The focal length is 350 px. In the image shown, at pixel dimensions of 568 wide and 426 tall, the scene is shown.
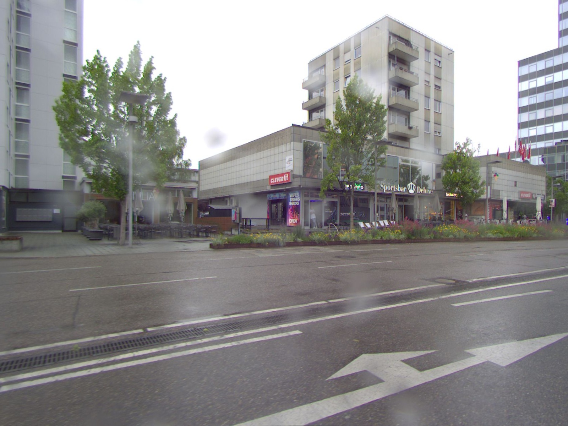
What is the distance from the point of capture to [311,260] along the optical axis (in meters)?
10.6

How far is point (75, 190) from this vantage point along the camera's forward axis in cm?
2851

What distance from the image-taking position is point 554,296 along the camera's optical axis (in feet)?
20.2

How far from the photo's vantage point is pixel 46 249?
12.9m

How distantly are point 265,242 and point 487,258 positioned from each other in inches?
345

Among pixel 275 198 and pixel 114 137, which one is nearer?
pixel 114 137

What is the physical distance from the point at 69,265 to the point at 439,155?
3705 centimetres

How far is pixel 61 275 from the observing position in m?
8.15

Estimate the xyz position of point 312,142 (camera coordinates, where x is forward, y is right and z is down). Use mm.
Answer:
(30745, 2533, -5944)

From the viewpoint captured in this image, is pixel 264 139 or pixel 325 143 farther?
pixel 264 139

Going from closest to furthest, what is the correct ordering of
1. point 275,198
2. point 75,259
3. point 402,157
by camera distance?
point 75,259
point 275,198
point 402,157

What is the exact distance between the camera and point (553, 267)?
9.67 metres

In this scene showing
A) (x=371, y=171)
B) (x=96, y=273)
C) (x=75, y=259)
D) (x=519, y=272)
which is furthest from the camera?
(x=371, y=171)

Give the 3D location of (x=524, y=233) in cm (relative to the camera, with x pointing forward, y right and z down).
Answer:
(2187, 1561, 124)

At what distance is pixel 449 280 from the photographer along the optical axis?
25.2 ft

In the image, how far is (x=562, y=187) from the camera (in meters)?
63.9

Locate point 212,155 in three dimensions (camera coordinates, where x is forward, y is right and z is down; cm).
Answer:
(4019, -807, -623)

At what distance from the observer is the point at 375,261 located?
10.4 metres

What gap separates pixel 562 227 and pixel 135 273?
92.9ft

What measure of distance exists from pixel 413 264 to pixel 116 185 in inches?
546

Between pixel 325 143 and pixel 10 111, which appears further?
pixel 10 111

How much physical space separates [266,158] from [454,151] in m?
18.8

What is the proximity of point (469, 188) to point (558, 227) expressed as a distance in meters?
9.54
